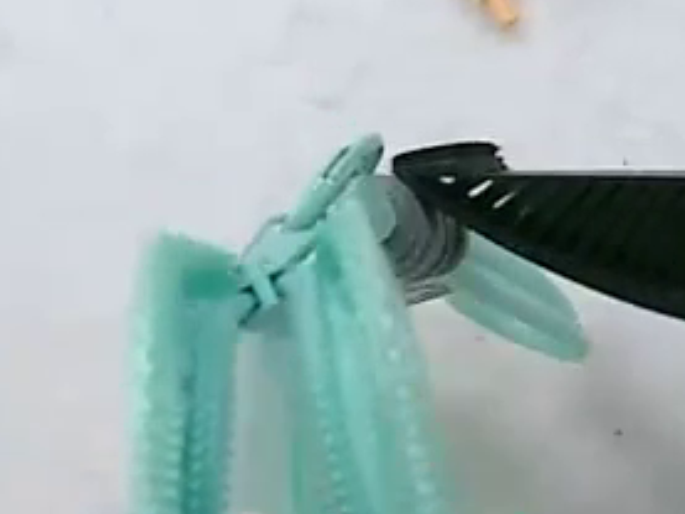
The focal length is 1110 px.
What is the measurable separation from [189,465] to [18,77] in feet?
1.05

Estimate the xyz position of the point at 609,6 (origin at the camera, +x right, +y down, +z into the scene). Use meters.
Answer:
(0.074, -0.069, 0.327)

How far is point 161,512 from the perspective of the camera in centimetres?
11.7

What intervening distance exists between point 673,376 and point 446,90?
10.6 cm

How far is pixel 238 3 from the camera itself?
37.6 cm

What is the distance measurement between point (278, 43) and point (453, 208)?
202mm

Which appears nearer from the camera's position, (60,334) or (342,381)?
(342,381)

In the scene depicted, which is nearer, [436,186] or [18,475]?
[436,186]

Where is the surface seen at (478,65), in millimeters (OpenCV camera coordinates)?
(40, -56, 340)

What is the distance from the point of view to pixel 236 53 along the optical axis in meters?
0.38

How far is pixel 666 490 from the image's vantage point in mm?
304

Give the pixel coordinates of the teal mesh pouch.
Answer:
(374,421)

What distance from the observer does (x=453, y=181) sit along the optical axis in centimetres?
17.9

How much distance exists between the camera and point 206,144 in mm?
375

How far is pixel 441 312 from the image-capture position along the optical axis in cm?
33.5

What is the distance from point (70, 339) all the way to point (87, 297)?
0.65 inches

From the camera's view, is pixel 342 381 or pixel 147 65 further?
pixel 147 65

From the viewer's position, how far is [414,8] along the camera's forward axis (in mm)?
351
